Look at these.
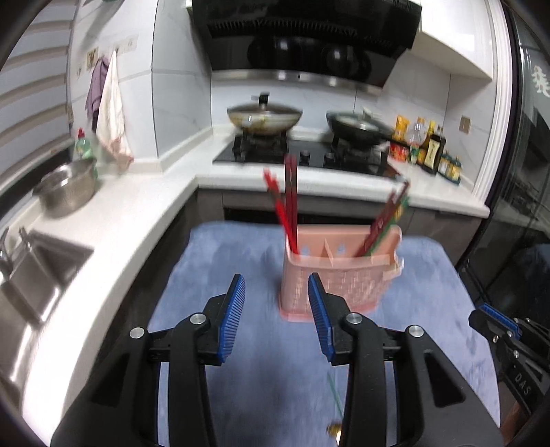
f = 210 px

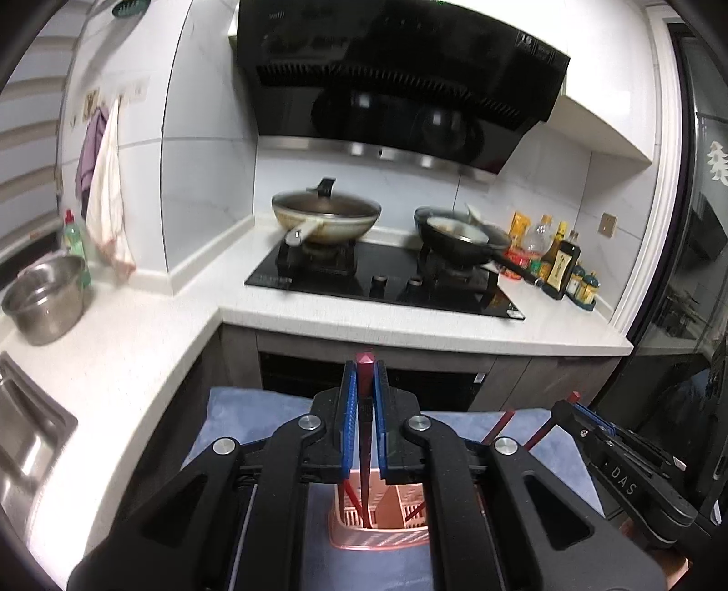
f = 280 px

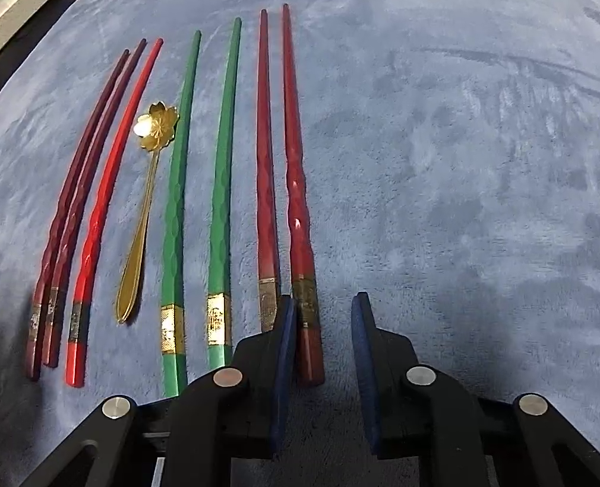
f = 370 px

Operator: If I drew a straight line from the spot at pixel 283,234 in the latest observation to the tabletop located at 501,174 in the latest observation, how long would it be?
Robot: roughly 9.8 cm
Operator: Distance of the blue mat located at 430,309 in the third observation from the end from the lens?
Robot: roughly 33.0 cm
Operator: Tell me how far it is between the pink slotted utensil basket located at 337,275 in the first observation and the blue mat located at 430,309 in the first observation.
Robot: roughly 28.0 cm
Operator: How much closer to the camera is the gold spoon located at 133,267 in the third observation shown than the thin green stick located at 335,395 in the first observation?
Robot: 6.4 cm
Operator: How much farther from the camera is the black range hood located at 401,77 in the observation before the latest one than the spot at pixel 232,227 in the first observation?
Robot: 8.2 cm
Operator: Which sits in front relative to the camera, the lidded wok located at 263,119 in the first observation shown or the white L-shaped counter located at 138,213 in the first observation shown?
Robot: the white L-shaped counter
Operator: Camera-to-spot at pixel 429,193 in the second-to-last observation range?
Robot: roughly 101.6 cm
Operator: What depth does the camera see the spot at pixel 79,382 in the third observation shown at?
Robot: roughly 13.6 cm
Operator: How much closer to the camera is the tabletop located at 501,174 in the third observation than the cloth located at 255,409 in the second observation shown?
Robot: 27.1 cm
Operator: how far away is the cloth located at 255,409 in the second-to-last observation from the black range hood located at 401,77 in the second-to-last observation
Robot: roughly 86.3 cm
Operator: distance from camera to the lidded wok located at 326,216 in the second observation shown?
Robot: roughly 66.8 cm
